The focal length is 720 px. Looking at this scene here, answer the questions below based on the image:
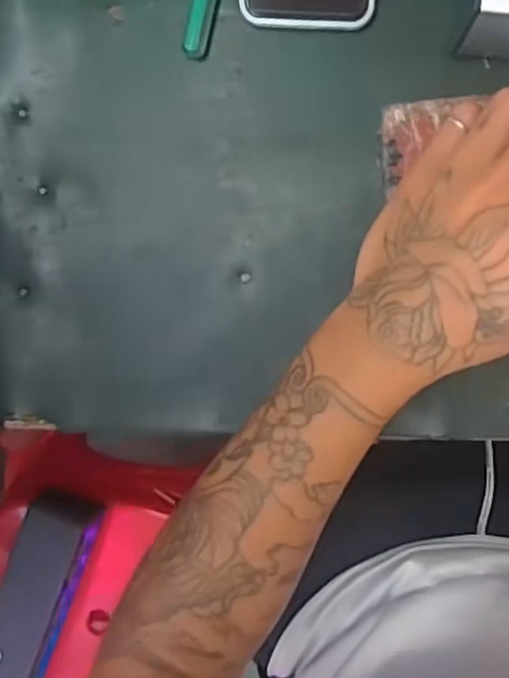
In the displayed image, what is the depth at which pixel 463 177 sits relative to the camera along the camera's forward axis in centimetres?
31.1

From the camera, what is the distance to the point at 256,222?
417 mm

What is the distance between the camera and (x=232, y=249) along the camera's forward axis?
42.1cm

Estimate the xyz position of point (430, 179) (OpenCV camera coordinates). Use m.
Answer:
(0.081, -0.074, 0.322)

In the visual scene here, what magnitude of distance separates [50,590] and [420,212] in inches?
22.29

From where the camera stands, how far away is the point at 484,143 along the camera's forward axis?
1.017 ft

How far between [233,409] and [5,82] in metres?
0.226

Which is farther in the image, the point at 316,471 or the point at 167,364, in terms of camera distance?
the point at 167,364

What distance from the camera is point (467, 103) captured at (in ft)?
1.091

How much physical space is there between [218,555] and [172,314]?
141 millimetres

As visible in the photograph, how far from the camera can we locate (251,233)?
1.374ft

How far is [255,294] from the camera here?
1.383 feet

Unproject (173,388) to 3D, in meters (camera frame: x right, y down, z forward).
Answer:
(-0.048, 0.029, 0.434)

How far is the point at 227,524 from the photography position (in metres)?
0.374

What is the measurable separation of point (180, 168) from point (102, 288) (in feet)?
0.277

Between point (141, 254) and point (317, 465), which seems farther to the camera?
point (141, 254)

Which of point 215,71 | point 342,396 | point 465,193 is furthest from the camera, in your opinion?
point 215,71

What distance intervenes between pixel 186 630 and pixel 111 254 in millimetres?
213

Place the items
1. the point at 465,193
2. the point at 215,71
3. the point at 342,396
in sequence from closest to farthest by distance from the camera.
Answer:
the point at 465,193 < the point at 342,396 < the point at 215,71

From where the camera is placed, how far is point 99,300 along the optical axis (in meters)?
0.433

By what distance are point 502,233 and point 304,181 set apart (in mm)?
142

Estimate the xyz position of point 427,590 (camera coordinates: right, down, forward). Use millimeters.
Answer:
(122, 177, 501)

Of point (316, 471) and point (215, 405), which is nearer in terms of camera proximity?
point (316, 471)
